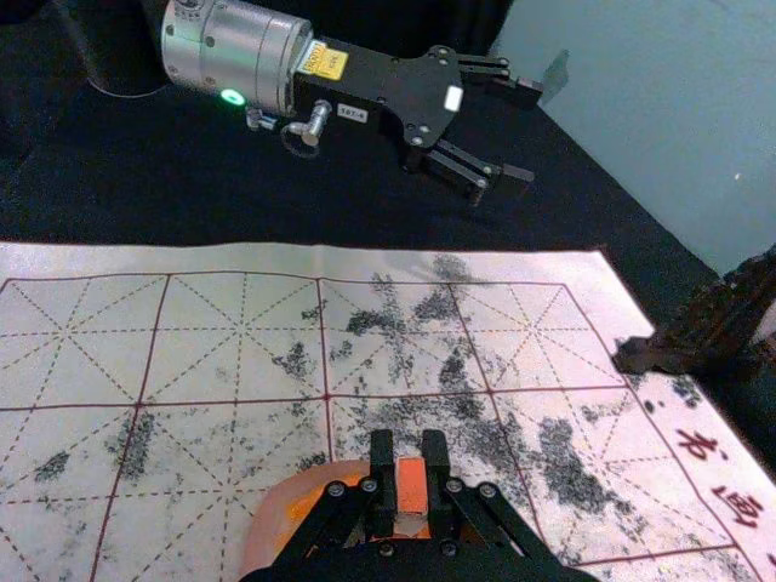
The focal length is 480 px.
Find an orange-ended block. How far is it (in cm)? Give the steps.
Pixel: (410, 473)
Opposite edges: (411, 457), (413, 511)
Span in pixels = √((413 - 411)² + (511 - 457)²) = 54 px
Actual span ≈ 1.6 cm
Depth = focal length × actual span / span in pixels = 480 × 1.6 / 54 = 14.2 cm
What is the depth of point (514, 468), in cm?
25.4
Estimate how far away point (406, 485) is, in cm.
14.9
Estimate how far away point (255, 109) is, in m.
0.323
